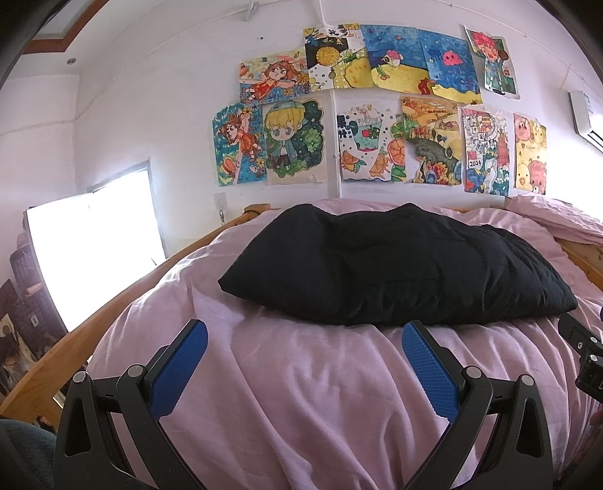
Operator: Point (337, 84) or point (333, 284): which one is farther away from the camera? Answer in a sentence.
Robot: Between point (337, 84) and point (333, 284), the one lying at greater depth is point (337, 84).
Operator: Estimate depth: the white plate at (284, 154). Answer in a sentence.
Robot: I can't tell, because I don't see any white plate.
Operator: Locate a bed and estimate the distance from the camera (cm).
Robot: (302, 396), 16.3 centimetres
